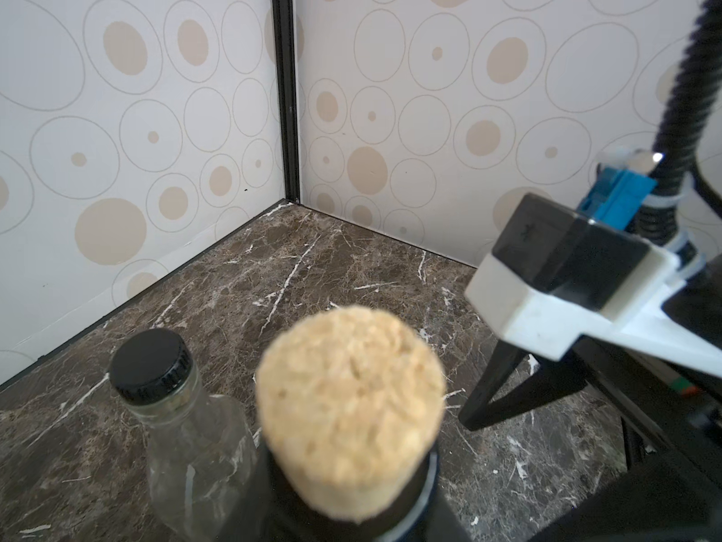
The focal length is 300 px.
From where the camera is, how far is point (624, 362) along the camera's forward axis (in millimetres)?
143

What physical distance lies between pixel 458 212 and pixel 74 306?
2.338 ft

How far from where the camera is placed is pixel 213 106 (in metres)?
0.55

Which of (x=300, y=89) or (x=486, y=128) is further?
(x=300, y=89)

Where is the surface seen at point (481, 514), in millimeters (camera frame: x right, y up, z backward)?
(123, -235, -325)

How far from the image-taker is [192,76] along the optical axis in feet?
1.61

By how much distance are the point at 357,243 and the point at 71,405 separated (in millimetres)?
512

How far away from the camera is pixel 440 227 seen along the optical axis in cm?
70.0

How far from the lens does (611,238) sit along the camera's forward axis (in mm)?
94

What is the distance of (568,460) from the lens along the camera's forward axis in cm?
37.6

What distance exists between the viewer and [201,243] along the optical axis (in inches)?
24.04

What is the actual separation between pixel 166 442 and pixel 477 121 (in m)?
0.61

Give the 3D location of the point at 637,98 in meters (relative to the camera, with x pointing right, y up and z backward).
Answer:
(0.391, 0.230, -0.462)

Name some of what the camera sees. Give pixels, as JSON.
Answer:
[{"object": "black-capped clear bottle", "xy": [190, 446]}, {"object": "cork", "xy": [349, 404]}]

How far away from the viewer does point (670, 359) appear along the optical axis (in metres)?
0.13

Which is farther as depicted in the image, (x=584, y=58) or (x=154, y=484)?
(x=584, y=58)

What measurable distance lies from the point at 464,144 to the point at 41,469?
2.448ft

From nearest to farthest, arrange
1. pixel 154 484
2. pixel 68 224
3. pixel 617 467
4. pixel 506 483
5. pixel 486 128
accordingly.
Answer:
pixel 154 484
pixel 506 483
pixel 617 467
pixel 68 224
pixel 486 128
